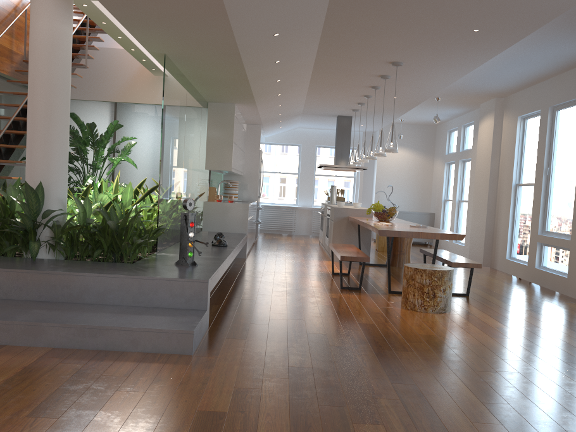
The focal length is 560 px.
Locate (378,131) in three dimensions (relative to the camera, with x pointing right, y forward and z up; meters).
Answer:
(2.07, 12.85, 1.92)

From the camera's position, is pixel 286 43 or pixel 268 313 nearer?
pixel 268 313

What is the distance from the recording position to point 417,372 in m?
3.35

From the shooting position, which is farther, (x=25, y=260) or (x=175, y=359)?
(x=25, y=260)

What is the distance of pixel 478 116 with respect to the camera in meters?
10.0

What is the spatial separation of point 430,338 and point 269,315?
4.27ft

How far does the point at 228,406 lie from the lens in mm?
2663

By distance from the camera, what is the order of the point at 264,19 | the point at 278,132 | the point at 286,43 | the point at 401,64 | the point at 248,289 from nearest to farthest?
1. the point at 264,19
2. the point at 286,43
3. the point at 248,289
4. the point at 401,64
5. the point at 278,132

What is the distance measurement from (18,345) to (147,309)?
0.85m

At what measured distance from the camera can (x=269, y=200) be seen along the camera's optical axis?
44.4ft

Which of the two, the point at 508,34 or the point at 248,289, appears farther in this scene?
the point at 248,289

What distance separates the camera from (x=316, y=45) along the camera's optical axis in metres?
5.70

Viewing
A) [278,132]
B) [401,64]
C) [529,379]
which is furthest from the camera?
[278,132]

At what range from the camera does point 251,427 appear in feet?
7.99

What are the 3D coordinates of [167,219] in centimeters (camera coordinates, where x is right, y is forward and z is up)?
(-125, 582, -3)

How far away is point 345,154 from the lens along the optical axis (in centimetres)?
1073

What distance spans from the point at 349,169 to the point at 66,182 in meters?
6.52

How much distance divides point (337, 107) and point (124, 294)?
21.5 ft

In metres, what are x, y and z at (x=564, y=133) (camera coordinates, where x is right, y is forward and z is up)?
(3.47, 7.04, 1.03)

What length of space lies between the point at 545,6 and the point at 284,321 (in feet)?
10.2

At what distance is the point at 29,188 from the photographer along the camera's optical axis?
442cm

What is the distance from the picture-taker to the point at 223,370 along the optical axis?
318 centimetres

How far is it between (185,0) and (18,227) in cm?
229
